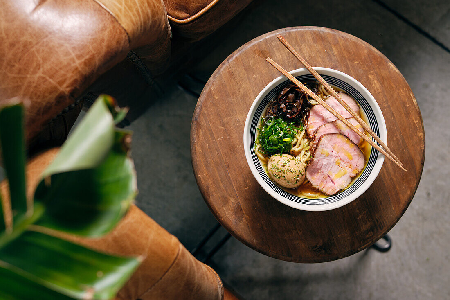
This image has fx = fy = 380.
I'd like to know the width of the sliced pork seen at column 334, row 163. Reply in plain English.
The sliced pork seen at column 334, row 163: about 8.0 centimeters.
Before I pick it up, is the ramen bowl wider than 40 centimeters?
no
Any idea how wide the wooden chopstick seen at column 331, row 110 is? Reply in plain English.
The wooden chopstick seen at column 331, row 110: about 0.6 centimeters.
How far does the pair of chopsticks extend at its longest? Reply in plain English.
24.1 centimeters, roughly.
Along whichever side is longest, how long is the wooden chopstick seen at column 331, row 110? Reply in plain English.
close to 23.5 centimeters
